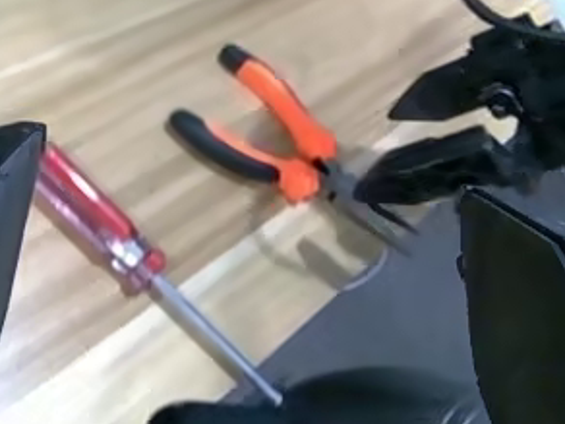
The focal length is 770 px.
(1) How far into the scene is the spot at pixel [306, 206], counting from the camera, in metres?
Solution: Its depth is about 0.434m.
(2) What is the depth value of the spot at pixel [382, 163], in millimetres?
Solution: Looks like 402mm.
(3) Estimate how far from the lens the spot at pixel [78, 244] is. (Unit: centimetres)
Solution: Approximately 35.3cm.
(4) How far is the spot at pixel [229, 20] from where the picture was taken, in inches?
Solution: About 18.3in from the camera.
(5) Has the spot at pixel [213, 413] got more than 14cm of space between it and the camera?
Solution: No
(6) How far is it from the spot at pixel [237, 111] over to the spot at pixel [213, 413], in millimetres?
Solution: Straight line: 380mm.
